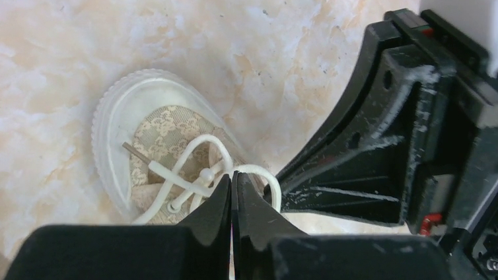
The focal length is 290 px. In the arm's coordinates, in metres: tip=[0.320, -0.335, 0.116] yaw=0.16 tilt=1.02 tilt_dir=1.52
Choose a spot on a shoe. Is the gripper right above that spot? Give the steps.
Shoe: pixel (168, 148)
Going straight down, the gripper lands at: (198, 178)
Offset right in the picture ≈ -0.029 m
Offset up in the picture ≈ 0.020 m
Picture right, in the arm's axes = (cos(yaw), sin(yaw)) = (cos(0.16), sin(0.16)) = (0.987, 0.159)
Picture up, in the arm's axes = (-sin(yaw), cos(yaw)) = (-0.159, 0.987)
Move = offset right · picture right + offset up · picture up = -0.029 · (0.987, 0.159) + 0.020 · (-0.159, 0.987) = (-0.032, 0.015) m
Target = tip + move = (0.320, -0.335) + (-0.032, 0.015) = (0.288, -0.320) m
Distance to move = √((-0.032)² + 0.015²) = 0.035 m
Lined up (within 0.02 m)? 0.035 ≥ 0.02, so no
